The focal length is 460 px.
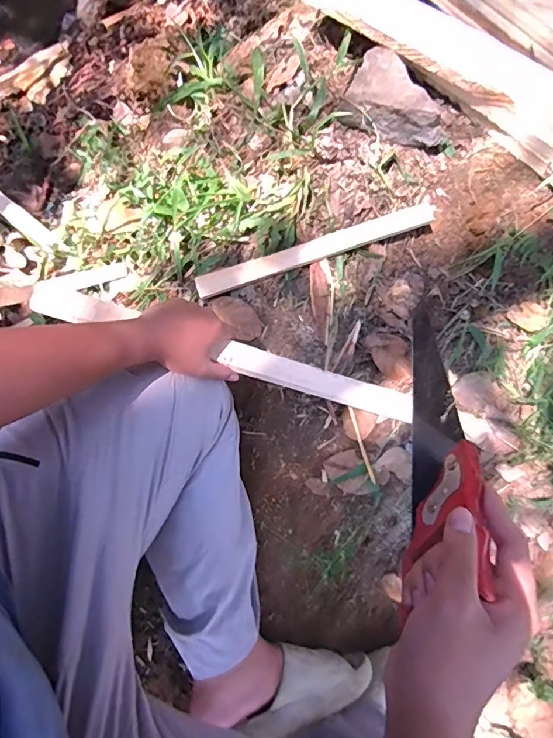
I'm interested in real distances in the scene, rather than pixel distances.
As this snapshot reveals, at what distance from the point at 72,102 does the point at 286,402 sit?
1093mm

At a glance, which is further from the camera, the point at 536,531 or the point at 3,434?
the point at 536,531

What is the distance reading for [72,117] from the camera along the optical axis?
1.248 m

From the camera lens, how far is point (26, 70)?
1.506m

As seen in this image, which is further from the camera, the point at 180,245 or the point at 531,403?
the point at 180,245

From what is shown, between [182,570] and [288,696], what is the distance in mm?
238

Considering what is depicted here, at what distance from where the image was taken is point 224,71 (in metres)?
0.868

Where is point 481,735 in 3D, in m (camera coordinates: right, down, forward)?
(0.355, 0.634, 0.788)

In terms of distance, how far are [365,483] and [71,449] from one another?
43.9cm

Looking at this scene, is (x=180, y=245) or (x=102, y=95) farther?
(x=102, y=95)

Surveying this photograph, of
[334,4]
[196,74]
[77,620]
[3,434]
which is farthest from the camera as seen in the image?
[196,74]

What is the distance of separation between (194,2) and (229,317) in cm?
116.1

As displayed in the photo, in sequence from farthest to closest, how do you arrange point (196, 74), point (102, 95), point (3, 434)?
point (102, 95) > point (196, 74) > point (3, 434)

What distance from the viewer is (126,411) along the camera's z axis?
0.552m

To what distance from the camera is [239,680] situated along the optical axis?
0.625 meters

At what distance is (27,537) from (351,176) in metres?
0.689

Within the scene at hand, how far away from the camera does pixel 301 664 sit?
67.2cm

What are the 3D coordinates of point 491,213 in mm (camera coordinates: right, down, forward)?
(350, -253, 743)

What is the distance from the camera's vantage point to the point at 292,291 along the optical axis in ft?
2.500

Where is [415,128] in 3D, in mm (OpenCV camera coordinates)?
(215, -372, 708)

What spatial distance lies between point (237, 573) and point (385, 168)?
26.37 inches

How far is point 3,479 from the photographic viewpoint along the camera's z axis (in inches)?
18.89

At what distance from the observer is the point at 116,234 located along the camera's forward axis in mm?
928
